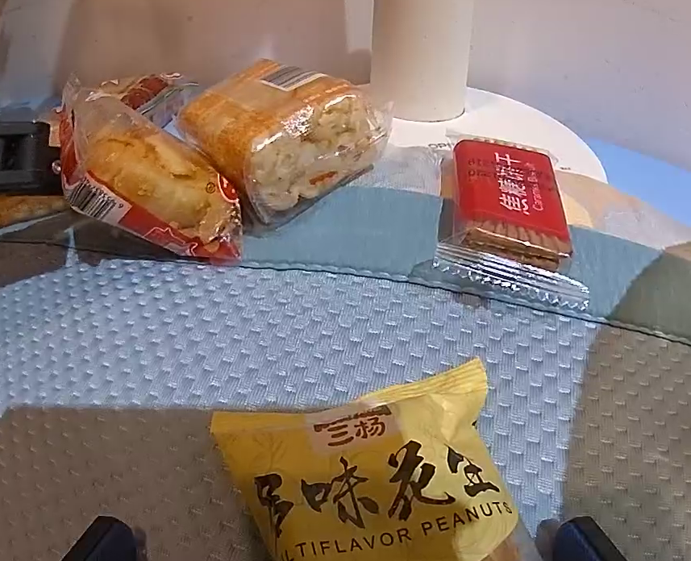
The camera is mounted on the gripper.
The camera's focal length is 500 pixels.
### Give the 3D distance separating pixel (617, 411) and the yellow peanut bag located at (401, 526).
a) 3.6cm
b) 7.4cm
b

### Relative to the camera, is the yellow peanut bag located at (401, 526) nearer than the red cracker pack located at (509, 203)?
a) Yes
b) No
a

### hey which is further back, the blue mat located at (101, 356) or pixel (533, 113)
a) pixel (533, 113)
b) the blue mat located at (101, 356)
a

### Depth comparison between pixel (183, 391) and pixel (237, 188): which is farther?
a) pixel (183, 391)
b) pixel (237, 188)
b

